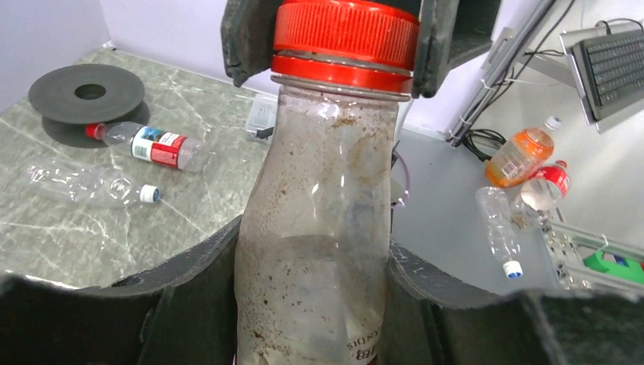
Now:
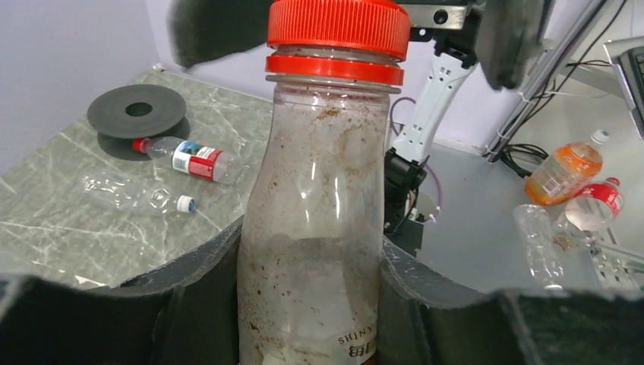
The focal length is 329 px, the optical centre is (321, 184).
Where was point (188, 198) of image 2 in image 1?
[152, 188]
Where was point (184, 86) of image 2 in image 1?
[140, 67]
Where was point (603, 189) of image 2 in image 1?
[554, 171]
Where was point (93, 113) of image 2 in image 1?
[35, 95]
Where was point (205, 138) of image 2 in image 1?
[167, 124]
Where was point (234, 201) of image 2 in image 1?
[201, 189]
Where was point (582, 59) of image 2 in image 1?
[538, 49]
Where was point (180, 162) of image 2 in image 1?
[141, 149]
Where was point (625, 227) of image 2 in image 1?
[570, 206]
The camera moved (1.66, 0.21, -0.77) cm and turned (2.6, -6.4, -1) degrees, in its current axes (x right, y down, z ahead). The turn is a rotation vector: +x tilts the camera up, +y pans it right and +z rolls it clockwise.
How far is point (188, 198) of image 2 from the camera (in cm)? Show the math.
Same point in image 1: (152, 188)
Lens distortion: small
Corrected for the turn = (152, 188) rotated by (-2.6, 6.4, 1) degrees = (196, 200)
Parallax in x = 196 - 188 = 8 px, too small to triangulate
Depth by eye ~ 61.6 cm
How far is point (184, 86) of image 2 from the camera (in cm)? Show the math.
Same point in image 1: (140, 67)
Lens distortion: small
Corrected for the turn = (140, 67) rotated by (-2.6, 6.4, 1) degrees = (189, 86)
Parallax in x = 189 - 184 = 5 px, too small to triangulate
Depth by eye ~ 92.1 cm
